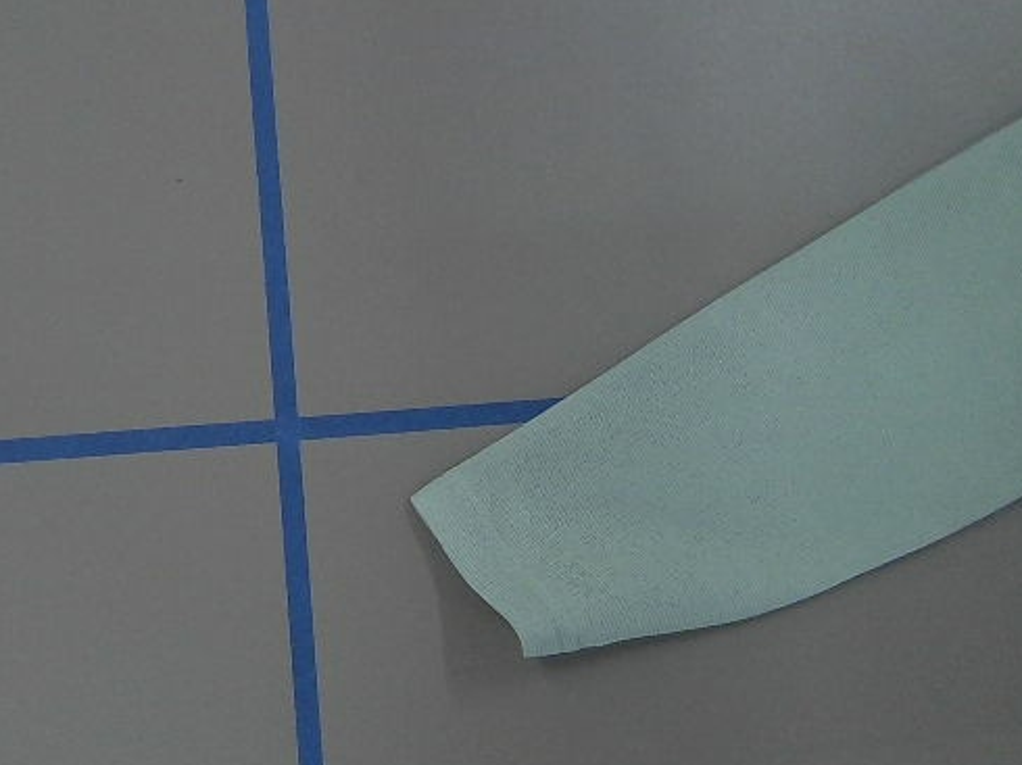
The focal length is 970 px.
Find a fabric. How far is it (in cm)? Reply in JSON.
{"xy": [845, 409], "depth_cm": 43.5}
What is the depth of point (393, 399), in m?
0.420
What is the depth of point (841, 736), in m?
0.420
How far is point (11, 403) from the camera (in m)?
0.406
